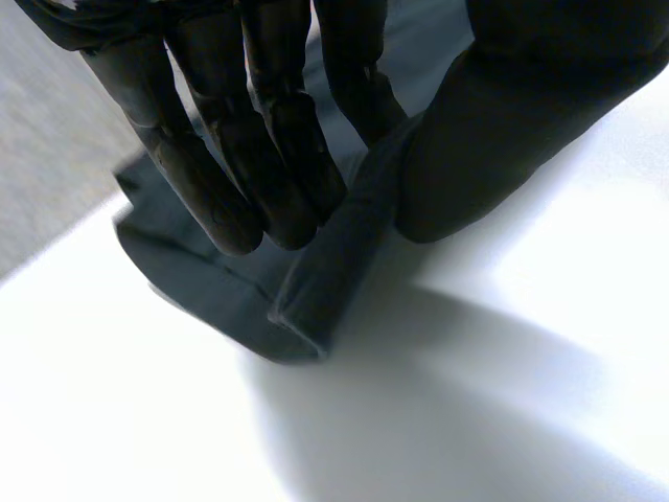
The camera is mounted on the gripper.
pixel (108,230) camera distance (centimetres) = 54
